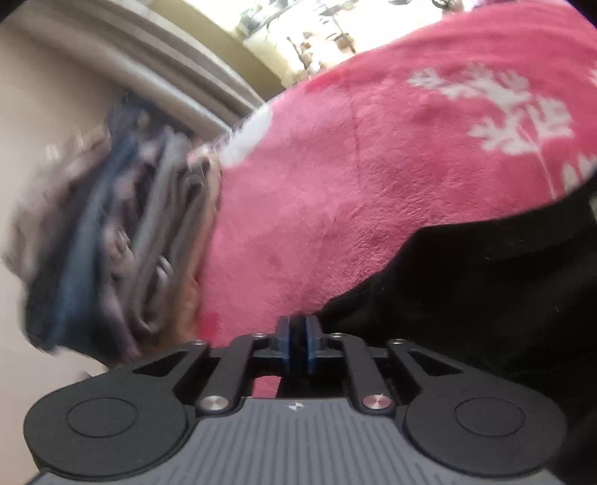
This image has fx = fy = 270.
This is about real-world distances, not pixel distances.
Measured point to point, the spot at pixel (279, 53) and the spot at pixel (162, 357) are 74 inches apart.
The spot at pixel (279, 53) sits 56 inches from the camera.
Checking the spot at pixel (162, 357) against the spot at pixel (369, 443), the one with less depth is the spot at pixel (369, 443).
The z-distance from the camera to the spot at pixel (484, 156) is 5 inches.
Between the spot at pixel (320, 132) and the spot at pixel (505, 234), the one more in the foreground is the spot at pixel (505, 234).
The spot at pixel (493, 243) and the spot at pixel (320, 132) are 7 inches apart.
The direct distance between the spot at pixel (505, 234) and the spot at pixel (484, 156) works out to 2 inches.
